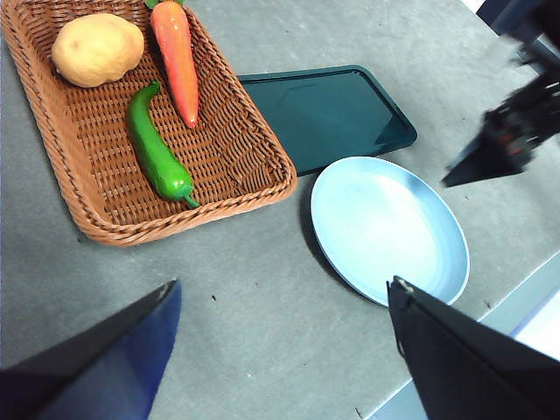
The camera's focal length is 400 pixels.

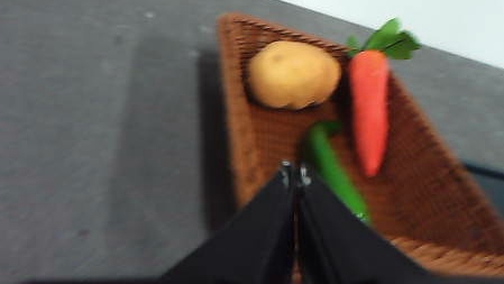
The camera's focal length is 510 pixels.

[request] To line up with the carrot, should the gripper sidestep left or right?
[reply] right
